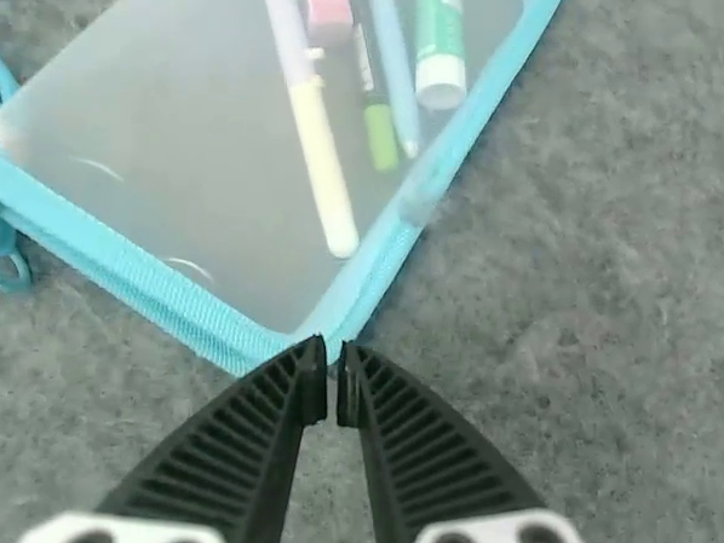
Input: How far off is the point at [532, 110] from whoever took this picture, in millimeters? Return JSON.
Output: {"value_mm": 224}
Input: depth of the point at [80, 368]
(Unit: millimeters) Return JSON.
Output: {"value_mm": 175}
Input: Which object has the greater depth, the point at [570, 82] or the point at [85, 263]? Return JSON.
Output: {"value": "point at [570, 82]"}
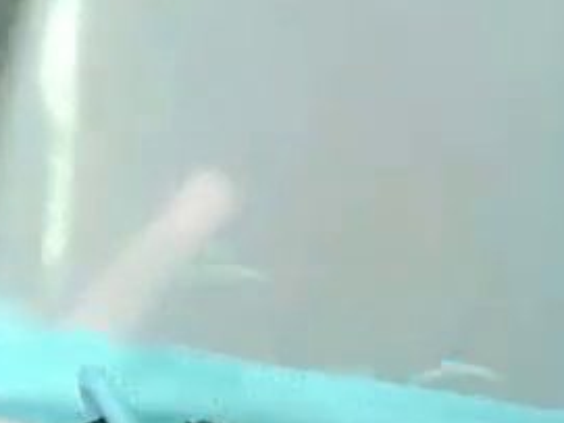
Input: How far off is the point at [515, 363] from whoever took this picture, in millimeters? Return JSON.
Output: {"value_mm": 209}
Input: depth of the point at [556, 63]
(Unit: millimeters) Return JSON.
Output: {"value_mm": 223}
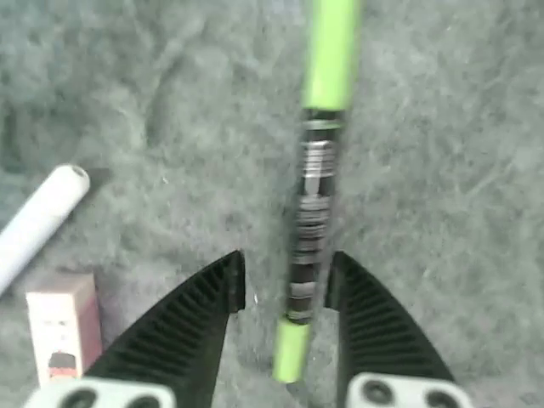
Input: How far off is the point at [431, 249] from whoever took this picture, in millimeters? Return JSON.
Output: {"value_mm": 142}
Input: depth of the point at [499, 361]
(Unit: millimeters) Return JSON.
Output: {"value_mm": 156}
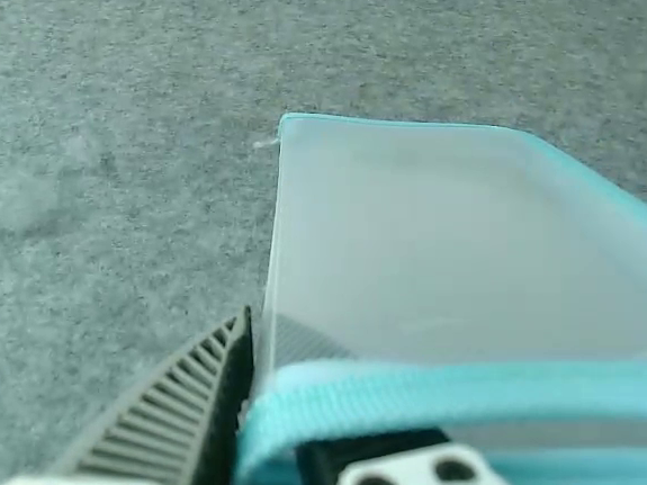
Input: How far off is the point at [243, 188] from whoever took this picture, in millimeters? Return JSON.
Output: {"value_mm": 263}
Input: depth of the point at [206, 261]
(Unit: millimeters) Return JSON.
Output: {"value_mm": 235}
